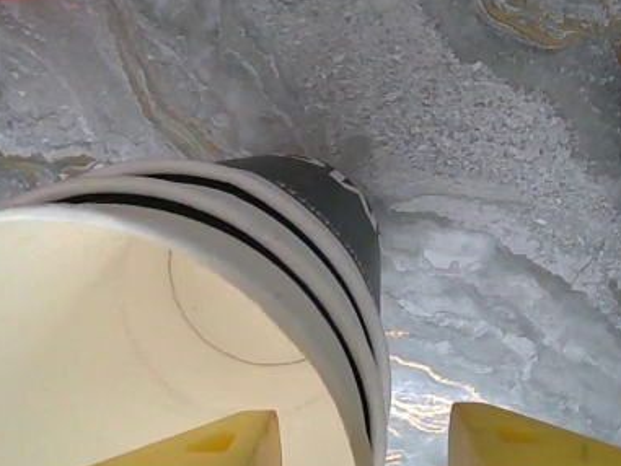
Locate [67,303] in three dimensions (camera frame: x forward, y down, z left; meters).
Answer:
(0.155, 0.016, 0.057)

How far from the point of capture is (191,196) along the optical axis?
107 mm

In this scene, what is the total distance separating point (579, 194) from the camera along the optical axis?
0.212m

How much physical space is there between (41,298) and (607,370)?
7.40 inches

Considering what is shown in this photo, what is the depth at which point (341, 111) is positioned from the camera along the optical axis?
0.222 m

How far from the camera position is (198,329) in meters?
0.200

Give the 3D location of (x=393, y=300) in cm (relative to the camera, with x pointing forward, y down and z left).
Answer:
(23.4, 2.5, -3.1)

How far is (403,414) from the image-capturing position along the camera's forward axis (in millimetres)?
246

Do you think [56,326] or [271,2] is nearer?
[56,326]

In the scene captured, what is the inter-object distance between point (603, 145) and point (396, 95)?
7.2 cm

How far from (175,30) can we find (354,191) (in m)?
0.086

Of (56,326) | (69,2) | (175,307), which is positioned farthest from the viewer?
(69,2)

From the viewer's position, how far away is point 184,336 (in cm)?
19.5

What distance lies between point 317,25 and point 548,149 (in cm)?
9.0

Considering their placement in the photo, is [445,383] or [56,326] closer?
[56,326]

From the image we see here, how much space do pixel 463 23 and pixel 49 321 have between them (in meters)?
0.152

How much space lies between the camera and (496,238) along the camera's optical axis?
0.222 metres

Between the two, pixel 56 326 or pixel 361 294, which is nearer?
pixel 361 294

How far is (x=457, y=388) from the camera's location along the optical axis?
0.785ft

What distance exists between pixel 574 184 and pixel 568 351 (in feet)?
0.201

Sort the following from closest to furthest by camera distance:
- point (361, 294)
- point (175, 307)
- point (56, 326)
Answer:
point (361, 294) < point (56, 326) < point (175, 307)

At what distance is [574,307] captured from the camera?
0.728ft

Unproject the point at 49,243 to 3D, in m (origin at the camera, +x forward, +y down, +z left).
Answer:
(0.135, 0.002, 0.053)
